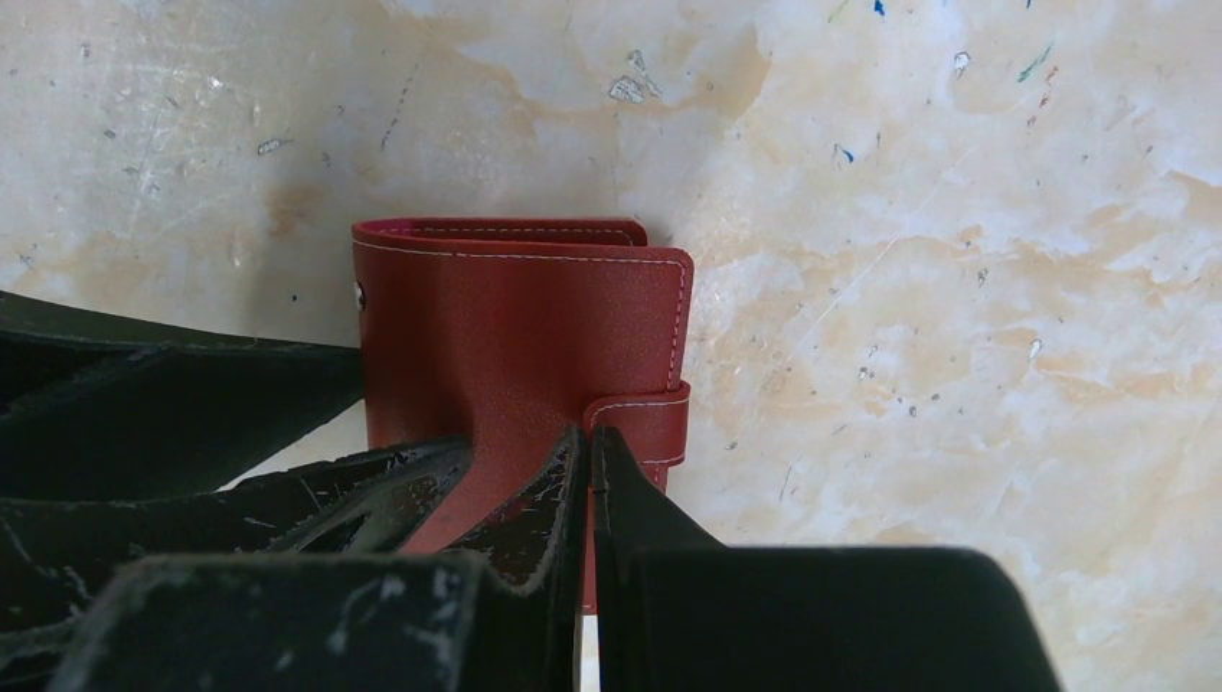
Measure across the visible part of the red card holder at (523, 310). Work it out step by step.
Real span ≈ 7.7 cm
Edges: (367, 388), (680, 364)
Span in the image = √((680 - 367)² + (388 - 364)²) = 314 px
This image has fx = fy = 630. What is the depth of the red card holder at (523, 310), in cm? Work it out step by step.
Depth = focal length · real span / span in the image = 630 · 7.7 / 314 = 15.4 cm
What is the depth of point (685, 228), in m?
0.161
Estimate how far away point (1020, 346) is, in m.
0.181
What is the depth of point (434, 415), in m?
0.149
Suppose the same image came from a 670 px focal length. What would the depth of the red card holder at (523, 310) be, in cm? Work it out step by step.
Depth = focal length · real span / span in the image = 670 · 7.7 / 314 = 16.4 cm
